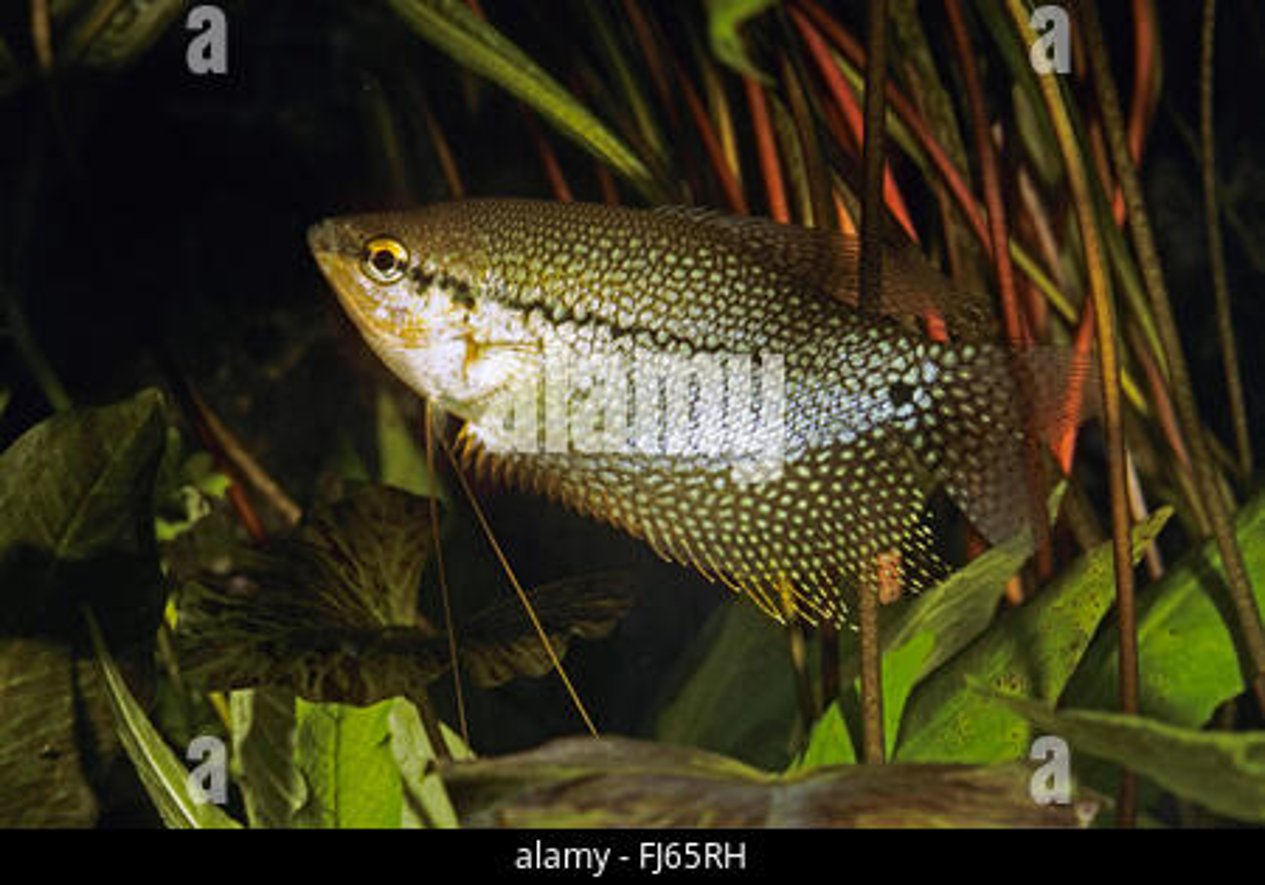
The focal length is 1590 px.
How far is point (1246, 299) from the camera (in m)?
0.293
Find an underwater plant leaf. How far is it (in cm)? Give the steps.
Location: (729, 788)
Edges: (448, 782), (1072, 810)
Apparent size = sqrt((1072 - 448)**2 + (810 - 782)**2) = 625 px
True size ~ 8.0 cm
Distance from the camera = focal length * true size / apparent size = 1590 * 8.0 / 625 = 20.4 cm
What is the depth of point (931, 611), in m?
0.252
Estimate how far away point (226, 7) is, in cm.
28.1
